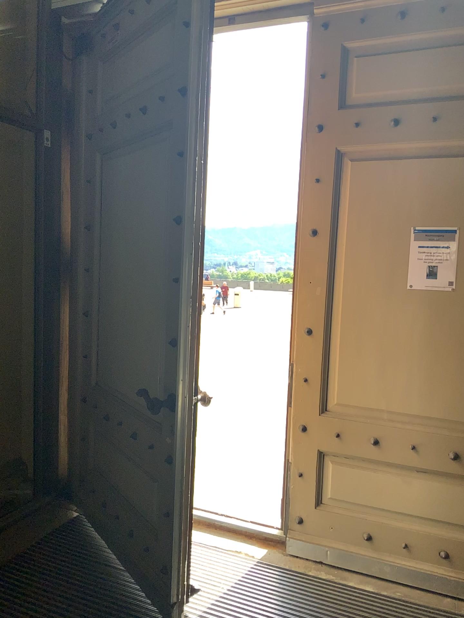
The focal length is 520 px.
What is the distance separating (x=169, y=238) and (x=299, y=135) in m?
0.95

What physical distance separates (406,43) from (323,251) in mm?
1050

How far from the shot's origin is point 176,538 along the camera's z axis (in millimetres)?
2297

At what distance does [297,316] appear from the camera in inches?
107

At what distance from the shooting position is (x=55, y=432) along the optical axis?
3.26 metres

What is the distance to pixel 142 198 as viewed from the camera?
8.16 feet

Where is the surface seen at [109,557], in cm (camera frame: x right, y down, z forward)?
(-64, 133, 269)

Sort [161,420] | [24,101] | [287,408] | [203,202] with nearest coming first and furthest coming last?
[203,202], [161,420], [287,408], [24,101]

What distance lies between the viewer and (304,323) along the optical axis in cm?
271

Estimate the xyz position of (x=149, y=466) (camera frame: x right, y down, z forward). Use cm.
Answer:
(-38, 77, 243)

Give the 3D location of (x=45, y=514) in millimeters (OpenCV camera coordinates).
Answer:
(-1100, 1261, 3066)

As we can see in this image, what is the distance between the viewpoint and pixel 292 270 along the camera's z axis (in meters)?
2.72

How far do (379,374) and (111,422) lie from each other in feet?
4.81

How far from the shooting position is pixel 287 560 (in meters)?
2.73

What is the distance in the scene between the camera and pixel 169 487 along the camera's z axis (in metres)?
2.28

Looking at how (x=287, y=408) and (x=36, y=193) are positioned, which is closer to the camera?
(x=287, y=408)

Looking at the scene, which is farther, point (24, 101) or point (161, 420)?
point (24, 101)

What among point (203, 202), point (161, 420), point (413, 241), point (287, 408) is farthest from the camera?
point (287, 408)

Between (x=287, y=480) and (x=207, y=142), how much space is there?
5.91 feet

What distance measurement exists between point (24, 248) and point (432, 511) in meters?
2.76

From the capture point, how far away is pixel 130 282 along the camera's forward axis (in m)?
2.64

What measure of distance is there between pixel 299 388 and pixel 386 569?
0.99 metres

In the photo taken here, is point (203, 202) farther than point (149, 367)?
No
